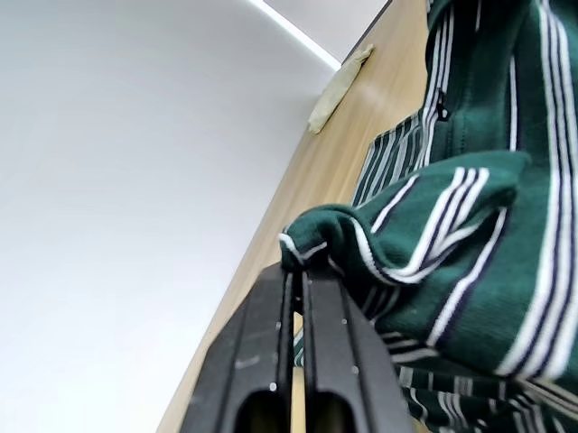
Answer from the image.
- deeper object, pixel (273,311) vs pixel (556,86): pixel (556,86)
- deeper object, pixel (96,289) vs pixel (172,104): pixel (172,104)
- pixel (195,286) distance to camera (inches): 23
